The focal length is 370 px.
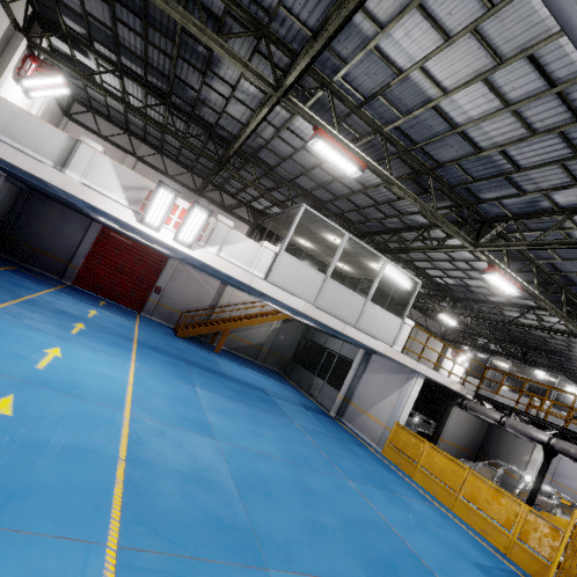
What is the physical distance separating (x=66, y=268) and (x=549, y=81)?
22.5 metres

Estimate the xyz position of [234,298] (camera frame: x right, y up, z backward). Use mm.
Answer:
(-3496, -742, -24746)

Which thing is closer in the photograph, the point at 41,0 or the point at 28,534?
the point at 28,534

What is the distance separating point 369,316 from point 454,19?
31.7ft

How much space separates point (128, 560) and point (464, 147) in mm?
10622

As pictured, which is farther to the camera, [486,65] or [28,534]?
[486,65]

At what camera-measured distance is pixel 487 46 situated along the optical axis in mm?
6682

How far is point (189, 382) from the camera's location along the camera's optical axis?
40.9ft

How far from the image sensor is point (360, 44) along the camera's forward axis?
817cm

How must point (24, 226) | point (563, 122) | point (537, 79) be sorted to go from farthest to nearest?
point (24, 226)
point (563, 122)
point (537, 79)

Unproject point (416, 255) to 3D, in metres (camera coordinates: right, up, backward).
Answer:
(6.50, 1.61, -18.48)

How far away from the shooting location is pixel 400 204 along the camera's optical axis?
14163mm

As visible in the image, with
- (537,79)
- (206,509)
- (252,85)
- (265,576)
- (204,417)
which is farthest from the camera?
(252,85)

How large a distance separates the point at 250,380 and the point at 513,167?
1380cm

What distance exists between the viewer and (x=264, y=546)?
17.4ft

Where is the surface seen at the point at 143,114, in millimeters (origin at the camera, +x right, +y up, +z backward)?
(-5612, 6724, -15254)

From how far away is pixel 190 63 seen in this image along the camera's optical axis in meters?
12.2

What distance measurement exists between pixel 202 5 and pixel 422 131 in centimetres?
618

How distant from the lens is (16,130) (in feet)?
33.7

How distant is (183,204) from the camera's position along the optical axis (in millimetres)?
11724

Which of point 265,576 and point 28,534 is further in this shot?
point 265,576

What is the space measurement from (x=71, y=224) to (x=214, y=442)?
17882mm

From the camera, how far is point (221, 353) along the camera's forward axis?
2219cm
